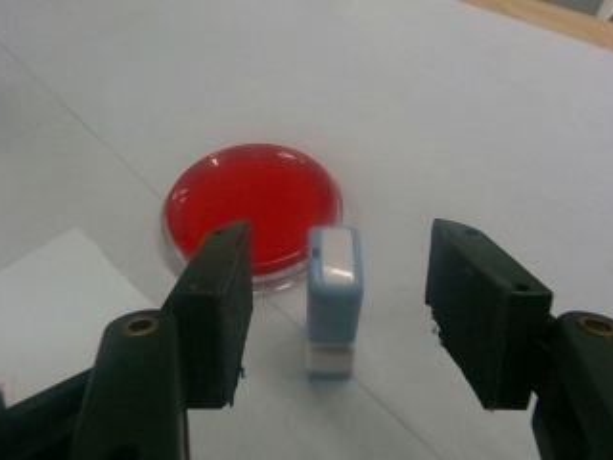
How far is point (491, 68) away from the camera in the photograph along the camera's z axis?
0.279 meters

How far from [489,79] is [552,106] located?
0.043 meters

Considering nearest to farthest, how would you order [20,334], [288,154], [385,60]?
[20,334]
[288,154]
[385,60]

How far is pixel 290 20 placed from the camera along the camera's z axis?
32.8 centimetres

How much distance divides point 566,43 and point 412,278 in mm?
243

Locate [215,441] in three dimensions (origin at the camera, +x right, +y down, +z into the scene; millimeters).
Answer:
(-30, 70, 137)

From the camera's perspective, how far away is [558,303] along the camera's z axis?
166 millimetres

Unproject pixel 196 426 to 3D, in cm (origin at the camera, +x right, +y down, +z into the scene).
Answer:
(-3.7, 6.6, 14.0)

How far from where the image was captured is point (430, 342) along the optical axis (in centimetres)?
15.7

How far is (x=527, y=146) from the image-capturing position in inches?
8.92

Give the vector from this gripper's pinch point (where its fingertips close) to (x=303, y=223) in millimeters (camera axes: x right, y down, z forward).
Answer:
(-9, -9, 66)

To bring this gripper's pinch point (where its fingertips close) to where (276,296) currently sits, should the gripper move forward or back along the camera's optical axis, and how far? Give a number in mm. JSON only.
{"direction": "forward", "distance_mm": 59}

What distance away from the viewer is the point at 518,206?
0.653 ft

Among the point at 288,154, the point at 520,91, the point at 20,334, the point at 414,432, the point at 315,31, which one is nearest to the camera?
the point at 414,432

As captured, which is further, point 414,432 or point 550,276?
point 550,276

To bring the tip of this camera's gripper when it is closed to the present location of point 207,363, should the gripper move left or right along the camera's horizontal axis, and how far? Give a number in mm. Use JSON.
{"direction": "left", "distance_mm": 25}

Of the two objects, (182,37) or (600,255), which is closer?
(600,255)

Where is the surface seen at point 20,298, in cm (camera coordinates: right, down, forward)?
(-12.0, 2.9, 17.3)

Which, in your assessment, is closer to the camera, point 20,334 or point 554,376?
point 554,376

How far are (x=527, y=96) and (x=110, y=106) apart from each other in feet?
0.853

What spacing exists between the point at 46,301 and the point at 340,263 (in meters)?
0.135

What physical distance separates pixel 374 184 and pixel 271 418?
0.120 m

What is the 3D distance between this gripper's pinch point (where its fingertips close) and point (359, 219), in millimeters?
86

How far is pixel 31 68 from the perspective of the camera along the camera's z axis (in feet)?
0.954

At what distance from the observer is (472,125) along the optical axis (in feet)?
0.786

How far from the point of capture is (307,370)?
0.151 meters

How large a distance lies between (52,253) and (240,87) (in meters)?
0.151
